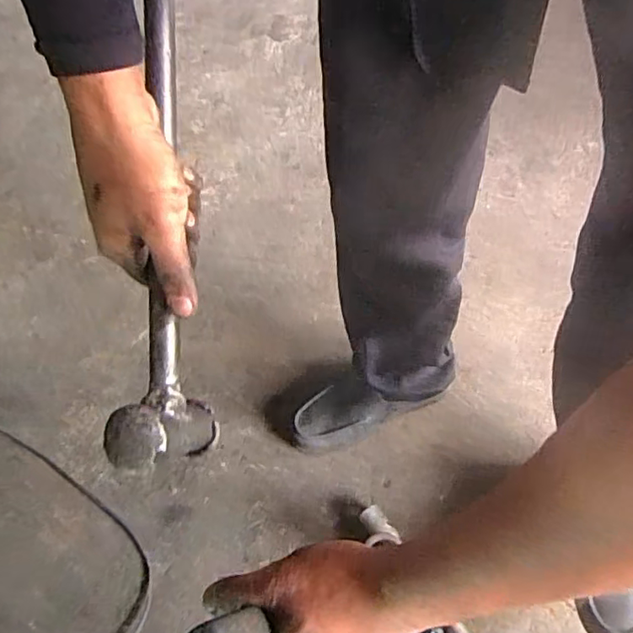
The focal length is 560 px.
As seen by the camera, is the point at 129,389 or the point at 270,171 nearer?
the point at 129,389

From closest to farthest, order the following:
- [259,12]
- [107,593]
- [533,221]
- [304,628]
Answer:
[304,628] < [107,593] < [533,221] < [259,12]

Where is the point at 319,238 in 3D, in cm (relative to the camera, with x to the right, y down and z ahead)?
(1.0, -16.0, 122.4)

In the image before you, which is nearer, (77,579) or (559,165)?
(77,579)

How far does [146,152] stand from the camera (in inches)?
14.74

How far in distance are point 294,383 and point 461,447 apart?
323 mm

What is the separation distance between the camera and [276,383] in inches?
41.03

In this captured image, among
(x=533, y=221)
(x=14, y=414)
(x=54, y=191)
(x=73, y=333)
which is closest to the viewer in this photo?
(x=14, y=414)

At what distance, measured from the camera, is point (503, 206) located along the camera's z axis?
4.270 feet

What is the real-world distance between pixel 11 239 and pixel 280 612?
1.265 metres

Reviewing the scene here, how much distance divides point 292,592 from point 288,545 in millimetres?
571

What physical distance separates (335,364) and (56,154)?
994 millimetres

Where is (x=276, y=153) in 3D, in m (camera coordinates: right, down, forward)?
(-0.094, -0.395, 1.461)

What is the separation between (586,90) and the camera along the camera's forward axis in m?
1.372

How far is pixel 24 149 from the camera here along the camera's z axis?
61.12 inches

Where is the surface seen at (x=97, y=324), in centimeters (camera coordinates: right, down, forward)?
(-43.0, 2.1, 114.3)

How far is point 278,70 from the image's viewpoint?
65.78 inches

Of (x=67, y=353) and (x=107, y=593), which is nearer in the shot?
(x=107, y=593)

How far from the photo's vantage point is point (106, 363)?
1085 mm

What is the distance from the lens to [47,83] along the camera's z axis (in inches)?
68.68

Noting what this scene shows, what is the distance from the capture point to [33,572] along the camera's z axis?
827mm

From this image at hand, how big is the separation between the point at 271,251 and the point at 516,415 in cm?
60.7

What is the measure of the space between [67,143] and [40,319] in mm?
622
